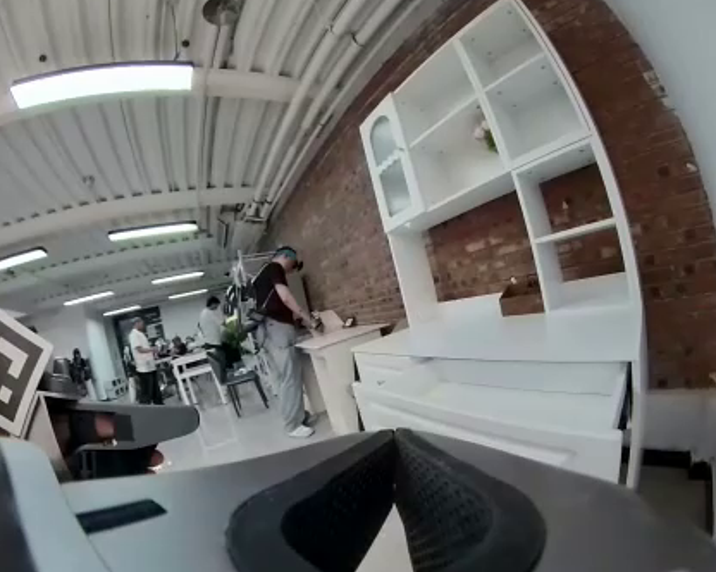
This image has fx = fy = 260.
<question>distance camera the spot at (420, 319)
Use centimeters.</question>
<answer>roughly 133.2 cm</answer>
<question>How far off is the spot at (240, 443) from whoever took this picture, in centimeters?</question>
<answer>roughly 203.9 cm</answer>
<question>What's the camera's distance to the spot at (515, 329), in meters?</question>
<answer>roughly 0.678 m</answer>
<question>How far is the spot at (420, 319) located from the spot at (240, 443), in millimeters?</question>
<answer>roughly 1992 mm</answer>
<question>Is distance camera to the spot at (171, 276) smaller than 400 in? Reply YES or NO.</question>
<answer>YES</answer>
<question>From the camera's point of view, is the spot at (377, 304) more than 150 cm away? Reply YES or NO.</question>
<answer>YES</answer>
